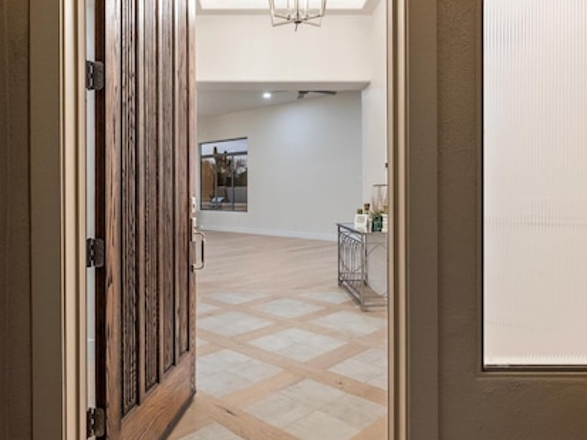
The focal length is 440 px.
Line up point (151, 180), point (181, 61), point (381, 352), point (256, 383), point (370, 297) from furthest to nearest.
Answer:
point (370, 297) → point (381, 352) → point (256, 383) → point (181, 61) → point (151, 180)

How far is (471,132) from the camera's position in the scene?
1536mm

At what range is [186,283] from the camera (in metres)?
2.57

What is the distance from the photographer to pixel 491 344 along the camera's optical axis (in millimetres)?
1622

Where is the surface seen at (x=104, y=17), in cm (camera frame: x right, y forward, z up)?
(-73, 161, 79)

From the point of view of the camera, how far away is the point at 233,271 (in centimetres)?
687

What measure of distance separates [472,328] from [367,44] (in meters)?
4.41

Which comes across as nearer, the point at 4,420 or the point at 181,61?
the point at 4,420

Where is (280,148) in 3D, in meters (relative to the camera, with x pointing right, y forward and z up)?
(-0.36, 11.08, 1.83)

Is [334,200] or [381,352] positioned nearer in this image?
[381,352]

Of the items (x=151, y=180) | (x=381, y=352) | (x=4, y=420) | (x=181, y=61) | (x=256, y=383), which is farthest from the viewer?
(x=381, y=352)

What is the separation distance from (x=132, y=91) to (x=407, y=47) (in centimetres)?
117

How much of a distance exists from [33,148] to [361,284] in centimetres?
414

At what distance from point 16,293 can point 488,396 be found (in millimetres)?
1627

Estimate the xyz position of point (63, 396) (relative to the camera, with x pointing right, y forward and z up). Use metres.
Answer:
(-0.78, 1.45, -0.59)

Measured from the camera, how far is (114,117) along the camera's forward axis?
1.70 meters

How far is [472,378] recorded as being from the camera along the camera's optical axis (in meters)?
1.59

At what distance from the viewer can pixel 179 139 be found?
8.09 ft

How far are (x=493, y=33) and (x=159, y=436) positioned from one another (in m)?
2.30

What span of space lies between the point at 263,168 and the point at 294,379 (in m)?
8.79

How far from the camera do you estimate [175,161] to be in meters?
2.41

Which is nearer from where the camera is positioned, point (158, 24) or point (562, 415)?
point (562, 415)

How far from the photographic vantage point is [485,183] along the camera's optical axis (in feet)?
5.19
